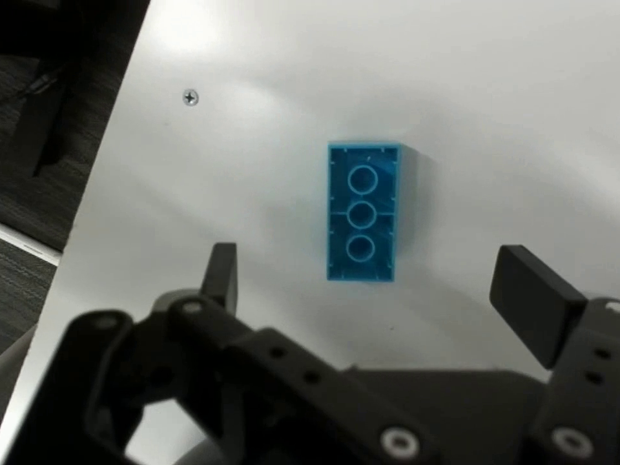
What's the distance to the point at (150, 133) from the camera position?
Answer: 0.234 m.
What depth would a depth sensor at the camera report for the point at (80, 256)?
Answer: 0.255 m.
What distance is the point at (370, 400) from the camera at?
Answer: 0.076 m.
Next: the point at (469, 379) or the point at (457, 143), which is closer to the camera?
Answer: The point at (469, 379).
What's the distance from my viewpoint to the point at (24, 330)?
Answer: 1.186 m.
What's the camera's distance to the point at (341, 76)?
Answer: 0.224 m.
For the log: distance between the point at (24, 330) and the point at (341, 76)?
Answer: 1.267 m.
